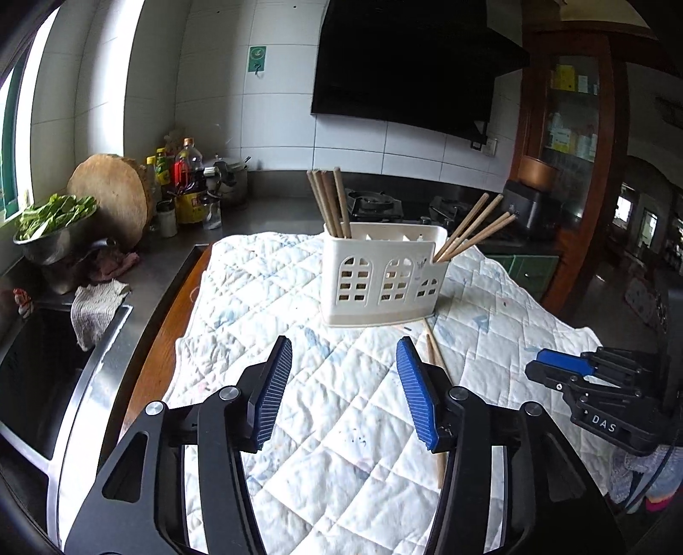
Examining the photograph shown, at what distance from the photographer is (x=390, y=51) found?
0.804 m

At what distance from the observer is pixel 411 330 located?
0.400m

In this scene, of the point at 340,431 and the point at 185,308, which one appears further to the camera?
the point at 185,308

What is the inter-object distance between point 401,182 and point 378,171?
0.412 ft

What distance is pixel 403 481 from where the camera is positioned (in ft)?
0.641

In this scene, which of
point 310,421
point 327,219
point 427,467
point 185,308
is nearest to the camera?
point 427,467

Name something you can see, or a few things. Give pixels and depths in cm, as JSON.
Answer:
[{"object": "utensil caddy", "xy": [384, 273], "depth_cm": 35.7}]

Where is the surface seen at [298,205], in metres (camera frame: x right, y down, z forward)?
(-0.187, -0.285, 1.027)

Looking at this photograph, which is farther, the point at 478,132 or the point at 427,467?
the point at 478,132

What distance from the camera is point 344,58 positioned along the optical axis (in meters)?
0.804

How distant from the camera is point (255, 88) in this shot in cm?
87.0

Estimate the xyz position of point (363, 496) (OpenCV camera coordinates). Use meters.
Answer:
(0.018, 0.206, 0.181)

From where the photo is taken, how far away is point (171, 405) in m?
0.232

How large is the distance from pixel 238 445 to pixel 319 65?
3.842 feet

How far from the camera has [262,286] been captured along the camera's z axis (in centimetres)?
47.0

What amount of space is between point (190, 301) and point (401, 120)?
1.087 m

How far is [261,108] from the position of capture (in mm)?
926

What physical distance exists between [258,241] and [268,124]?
0.672 meters
